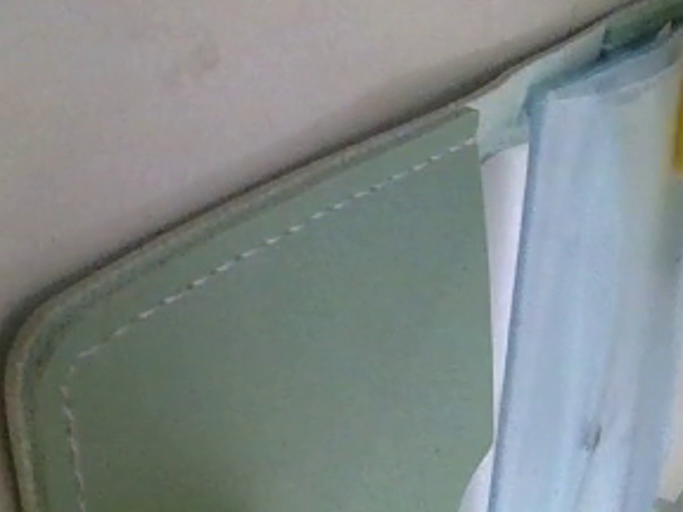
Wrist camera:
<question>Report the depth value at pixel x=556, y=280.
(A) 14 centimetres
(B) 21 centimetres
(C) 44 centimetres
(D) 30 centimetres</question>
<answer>(A)</answer>
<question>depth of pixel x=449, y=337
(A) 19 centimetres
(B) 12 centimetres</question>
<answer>(B)</answer>
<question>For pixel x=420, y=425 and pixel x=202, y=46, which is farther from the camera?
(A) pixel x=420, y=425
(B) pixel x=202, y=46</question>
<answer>(A)</answer>
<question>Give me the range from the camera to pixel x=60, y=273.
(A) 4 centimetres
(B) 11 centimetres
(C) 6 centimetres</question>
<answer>(C)</answer>
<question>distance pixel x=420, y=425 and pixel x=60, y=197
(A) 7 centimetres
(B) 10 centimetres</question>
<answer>(A)</answer>
